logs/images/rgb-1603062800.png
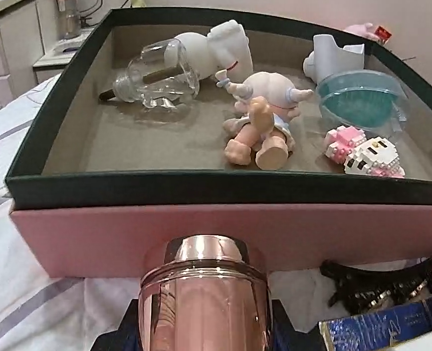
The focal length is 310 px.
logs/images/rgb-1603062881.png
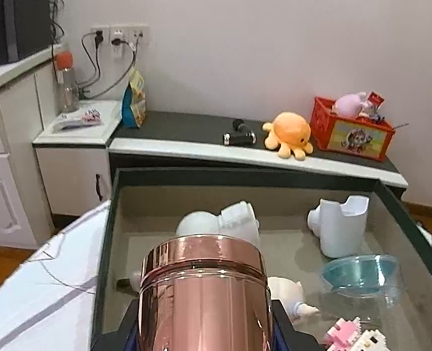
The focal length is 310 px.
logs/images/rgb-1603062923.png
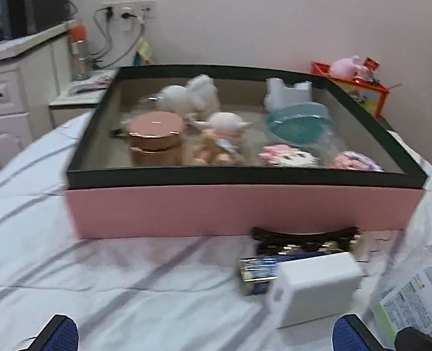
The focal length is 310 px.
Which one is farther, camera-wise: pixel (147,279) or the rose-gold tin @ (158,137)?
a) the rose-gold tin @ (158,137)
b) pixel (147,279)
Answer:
a)
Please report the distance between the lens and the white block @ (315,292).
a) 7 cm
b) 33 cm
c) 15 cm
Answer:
c)
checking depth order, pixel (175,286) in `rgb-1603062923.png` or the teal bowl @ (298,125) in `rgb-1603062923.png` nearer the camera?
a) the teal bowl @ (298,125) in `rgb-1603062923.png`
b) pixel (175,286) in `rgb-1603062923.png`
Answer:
b)
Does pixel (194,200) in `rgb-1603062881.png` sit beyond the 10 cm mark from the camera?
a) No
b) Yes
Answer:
b)
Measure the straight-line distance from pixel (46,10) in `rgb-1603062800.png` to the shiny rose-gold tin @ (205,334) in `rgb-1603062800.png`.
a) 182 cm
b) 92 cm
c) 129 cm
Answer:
c)
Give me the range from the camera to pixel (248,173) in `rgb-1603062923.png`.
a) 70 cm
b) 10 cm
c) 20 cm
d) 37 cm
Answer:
c)
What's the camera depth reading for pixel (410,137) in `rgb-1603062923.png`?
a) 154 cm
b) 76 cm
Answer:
a)
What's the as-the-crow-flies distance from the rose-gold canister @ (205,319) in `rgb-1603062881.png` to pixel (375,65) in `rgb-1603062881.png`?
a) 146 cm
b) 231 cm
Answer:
a)
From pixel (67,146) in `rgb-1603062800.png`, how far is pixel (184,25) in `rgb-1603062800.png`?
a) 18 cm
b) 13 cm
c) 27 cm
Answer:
a)
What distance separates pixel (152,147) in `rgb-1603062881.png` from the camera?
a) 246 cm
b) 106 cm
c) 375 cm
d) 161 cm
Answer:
b)
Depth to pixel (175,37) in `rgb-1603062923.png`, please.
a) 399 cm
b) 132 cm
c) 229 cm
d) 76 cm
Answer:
b)
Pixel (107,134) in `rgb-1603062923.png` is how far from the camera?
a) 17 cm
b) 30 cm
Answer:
b)
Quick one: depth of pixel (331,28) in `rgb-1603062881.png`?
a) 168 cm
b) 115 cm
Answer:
b)
